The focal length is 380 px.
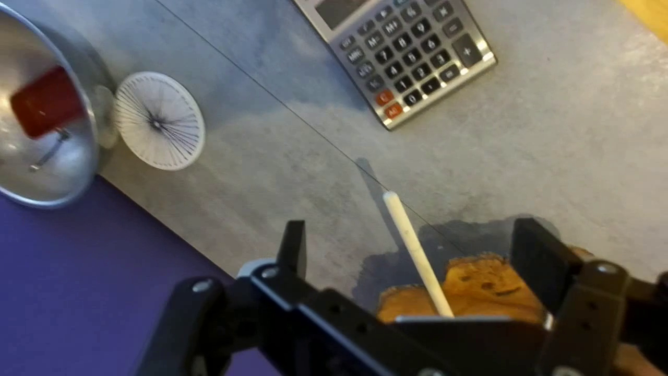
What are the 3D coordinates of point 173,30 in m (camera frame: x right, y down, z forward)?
(-0.156, -0.153, 0.366)

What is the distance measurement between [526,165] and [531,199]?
33 mm

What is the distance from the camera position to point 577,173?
0.319 m

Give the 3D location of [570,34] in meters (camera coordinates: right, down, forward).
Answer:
(0.174, -0.116, 0.285)

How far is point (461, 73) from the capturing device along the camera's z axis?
0.997 ft

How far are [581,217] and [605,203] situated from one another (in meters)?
0.021

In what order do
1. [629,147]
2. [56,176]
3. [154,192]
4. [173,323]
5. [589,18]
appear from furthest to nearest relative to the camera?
[154,192], [56,176], [629,147], [589,18], [173,323]

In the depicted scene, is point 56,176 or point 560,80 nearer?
point 560,80

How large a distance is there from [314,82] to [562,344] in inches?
12.16

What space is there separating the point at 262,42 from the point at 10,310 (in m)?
0.333

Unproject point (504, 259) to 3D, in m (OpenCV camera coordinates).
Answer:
(0.143, 0.059, 0.327)

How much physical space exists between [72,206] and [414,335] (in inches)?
18.34

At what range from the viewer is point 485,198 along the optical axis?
0.348 m

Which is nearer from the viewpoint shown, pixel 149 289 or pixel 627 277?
pixel 627 277

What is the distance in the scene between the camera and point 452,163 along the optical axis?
34.4 centimetres

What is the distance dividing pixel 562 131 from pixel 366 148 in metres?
0.163

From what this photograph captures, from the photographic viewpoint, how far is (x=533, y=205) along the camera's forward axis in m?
0.339

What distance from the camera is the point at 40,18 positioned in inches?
15.57

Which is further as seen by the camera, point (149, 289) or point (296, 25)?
point (149, 289)

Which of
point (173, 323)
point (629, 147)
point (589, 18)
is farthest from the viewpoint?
point (629, 147)

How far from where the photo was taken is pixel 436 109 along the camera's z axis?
329 mm

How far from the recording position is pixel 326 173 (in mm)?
381

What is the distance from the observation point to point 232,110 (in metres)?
0.382
